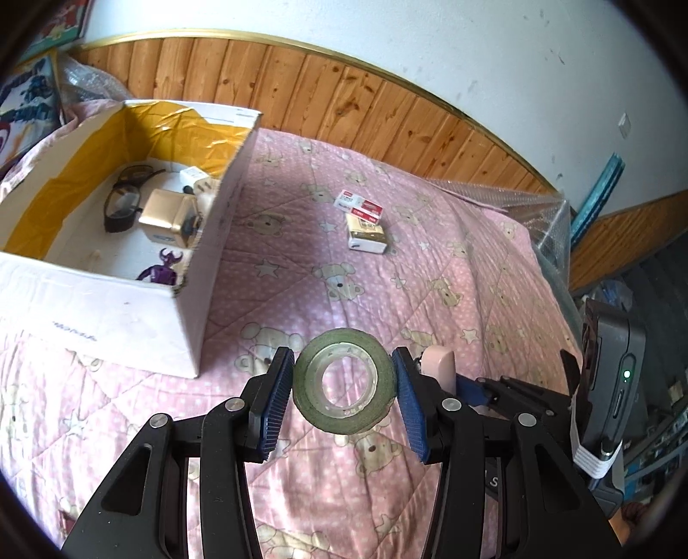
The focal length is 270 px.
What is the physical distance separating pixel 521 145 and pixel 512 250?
0.334 metres

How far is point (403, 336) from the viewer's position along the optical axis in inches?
11.85

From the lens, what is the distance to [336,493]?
0.165 meters

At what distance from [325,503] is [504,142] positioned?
34.35 inches

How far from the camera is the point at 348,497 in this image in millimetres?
165

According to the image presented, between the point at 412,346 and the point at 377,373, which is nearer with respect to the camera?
the point at 377,373

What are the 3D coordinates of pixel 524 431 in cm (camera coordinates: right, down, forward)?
(5.5, 4.4, 5.6)

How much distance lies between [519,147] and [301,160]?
64.9cm

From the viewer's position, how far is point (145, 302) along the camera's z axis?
4.08 inches

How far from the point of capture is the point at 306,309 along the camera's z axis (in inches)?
10.75

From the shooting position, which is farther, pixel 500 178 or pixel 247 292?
pixel 500 178

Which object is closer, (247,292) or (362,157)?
(247,292)

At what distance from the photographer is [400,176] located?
1.984 feet

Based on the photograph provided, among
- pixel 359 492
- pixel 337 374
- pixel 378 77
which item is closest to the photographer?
pixel 359 492

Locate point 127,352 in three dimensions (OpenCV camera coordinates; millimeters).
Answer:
(-159, 51, 146)

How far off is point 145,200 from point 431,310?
0.422 metres

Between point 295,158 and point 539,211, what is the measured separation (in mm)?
851

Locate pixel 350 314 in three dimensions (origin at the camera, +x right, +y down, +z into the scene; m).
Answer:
(0.011, 0.032, 0.290)

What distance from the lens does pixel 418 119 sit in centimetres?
54.7

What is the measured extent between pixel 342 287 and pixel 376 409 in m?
0.216

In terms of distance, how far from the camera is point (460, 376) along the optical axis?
0.177 metres

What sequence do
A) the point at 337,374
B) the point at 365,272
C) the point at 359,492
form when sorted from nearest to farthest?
1. the point at 359,492
2. the point at 337,374
3. the point at 365,272

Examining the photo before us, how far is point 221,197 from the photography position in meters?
0.166
